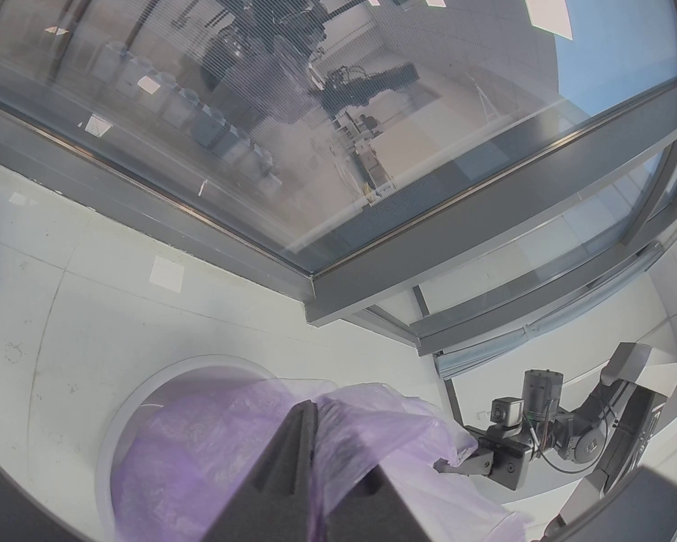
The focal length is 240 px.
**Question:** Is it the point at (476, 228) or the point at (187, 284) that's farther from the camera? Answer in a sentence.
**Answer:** The point at (476, 228) is deeper.

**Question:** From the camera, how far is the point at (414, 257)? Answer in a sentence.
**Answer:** I'd estimate 64.2 centimeters.

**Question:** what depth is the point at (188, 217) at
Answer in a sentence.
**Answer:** It's about 45.2 centimeters away.

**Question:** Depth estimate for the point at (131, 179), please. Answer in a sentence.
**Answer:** Its depth is about 34.0 centimeters.

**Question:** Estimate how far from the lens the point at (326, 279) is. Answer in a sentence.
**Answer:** That's 76.1 centimeters.

